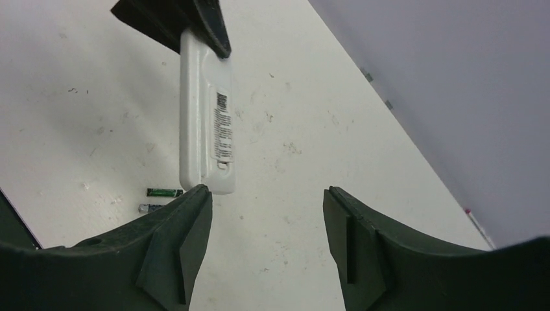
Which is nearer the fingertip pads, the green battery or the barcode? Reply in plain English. the barcode
